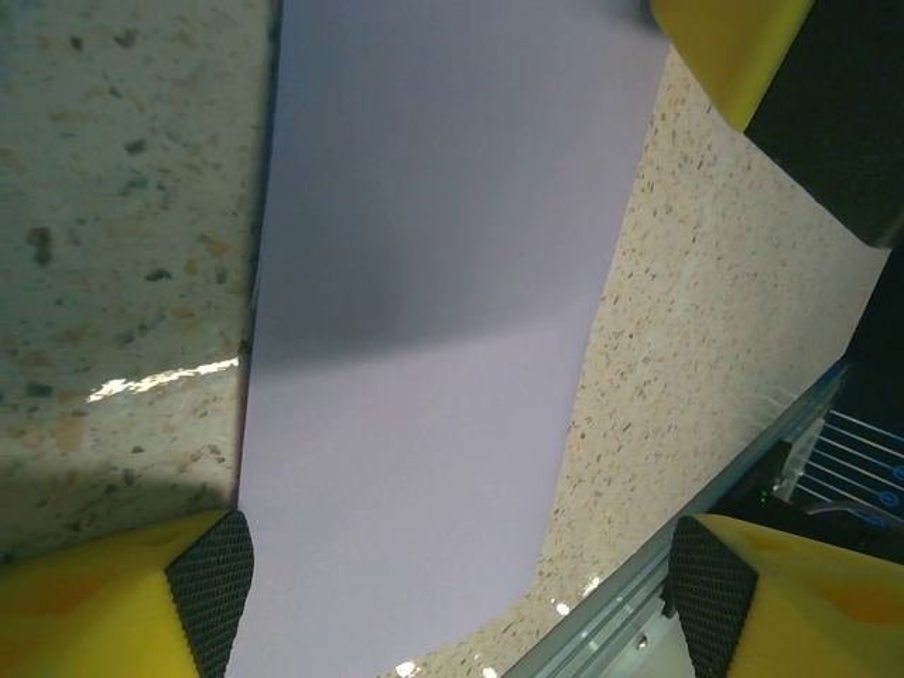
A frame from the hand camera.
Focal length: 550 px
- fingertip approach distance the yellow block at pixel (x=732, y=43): 4.1 centimetres.
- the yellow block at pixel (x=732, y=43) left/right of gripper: Right.
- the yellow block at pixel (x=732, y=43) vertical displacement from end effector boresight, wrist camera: Up 7.6 centimetres.
